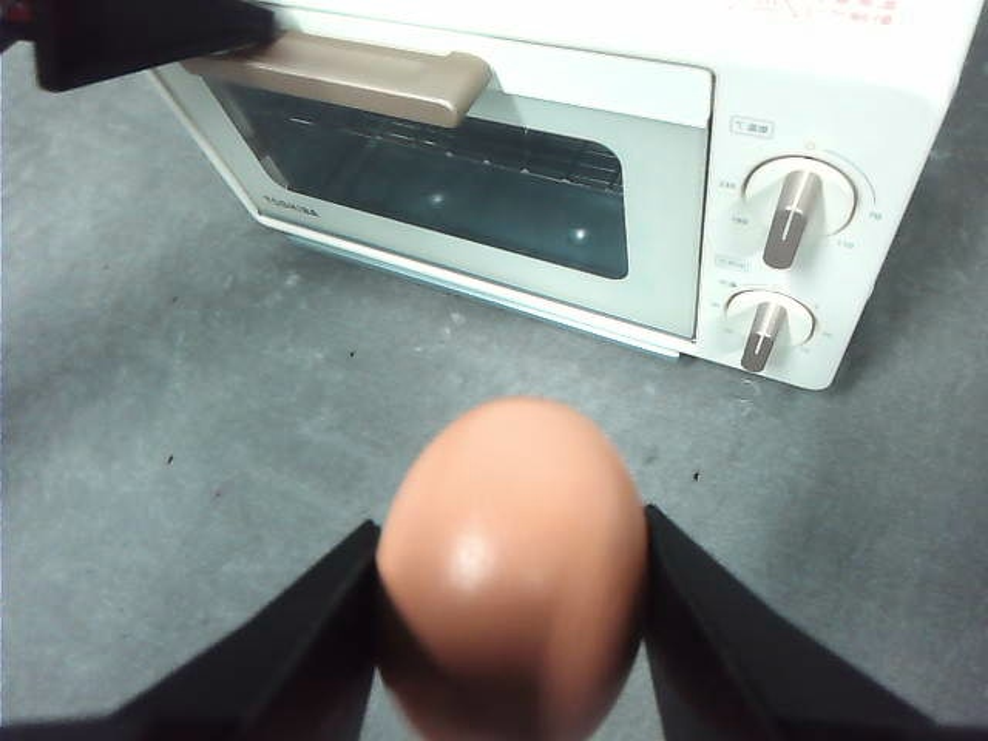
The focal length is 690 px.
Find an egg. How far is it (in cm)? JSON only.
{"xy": [513, 544], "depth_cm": 9.1}
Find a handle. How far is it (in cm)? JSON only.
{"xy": [426, 88], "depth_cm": 24.3}
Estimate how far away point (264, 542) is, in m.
0.380
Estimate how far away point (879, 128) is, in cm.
20.4
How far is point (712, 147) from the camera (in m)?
0.236
